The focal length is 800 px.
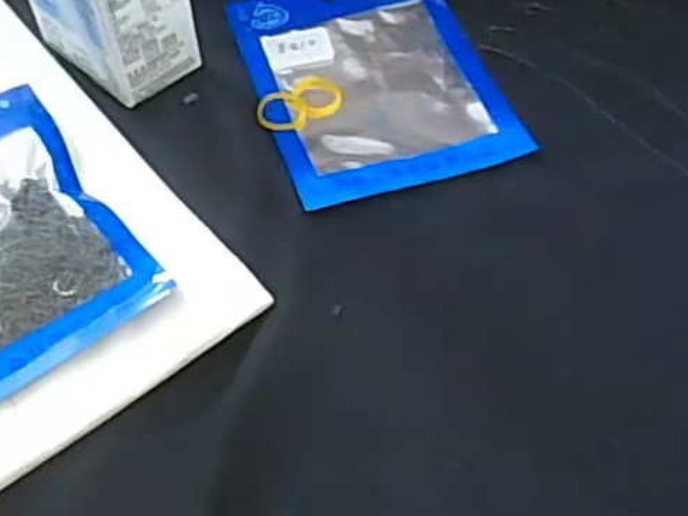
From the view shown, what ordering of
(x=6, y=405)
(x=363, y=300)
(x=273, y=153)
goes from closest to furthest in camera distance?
(x=6, y=405), (x=363, y=300), (x=273, y=153)

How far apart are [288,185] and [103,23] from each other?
0.094 m

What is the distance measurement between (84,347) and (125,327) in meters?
0.015

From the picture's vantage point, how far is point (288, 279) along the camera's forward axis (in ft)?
0.938

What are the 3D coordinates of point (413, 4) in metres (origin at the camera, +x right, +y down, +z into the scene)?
(0.032, -0.119, 0.381)

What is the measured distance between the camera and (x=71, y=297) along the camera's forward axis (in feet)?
0.908

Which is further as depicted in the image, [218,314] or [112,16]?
[112,16]

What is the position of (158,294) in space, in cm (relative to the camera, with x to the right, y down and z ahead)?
(-6.5, 1.3, 27.9)

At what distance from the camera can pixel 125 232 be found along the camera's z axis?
294 millimetres

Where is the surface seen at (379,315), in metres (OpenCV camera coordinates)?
(0.013, 0.021, 0.288)

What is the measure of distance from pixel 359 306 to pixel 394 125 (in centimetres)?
9.2

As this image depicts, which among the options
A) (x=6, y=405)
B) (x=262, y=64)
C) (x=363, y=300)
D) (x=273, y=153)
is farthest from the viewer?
(x=262, y=64)

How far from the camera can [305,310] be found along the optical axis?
280 mm

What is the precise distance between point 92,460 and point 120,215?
0.094 m

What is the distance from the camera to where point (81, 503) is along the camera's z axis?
244 millimetres

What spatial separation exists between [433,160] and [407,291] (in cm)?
6.2

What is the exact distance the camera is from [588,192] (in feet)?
1.038

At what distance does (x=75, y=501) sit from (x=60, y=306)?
6.8 centimetres

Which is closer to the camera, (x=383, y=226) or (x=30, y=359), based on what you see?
(x=30, y=359)

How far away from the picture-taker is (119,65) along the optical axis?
0.328m

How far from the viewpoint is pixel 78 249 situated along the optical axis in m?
0.284

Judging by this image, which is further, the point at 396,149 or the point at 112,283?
the point at 396,149

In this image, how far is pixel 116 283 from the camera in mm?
281
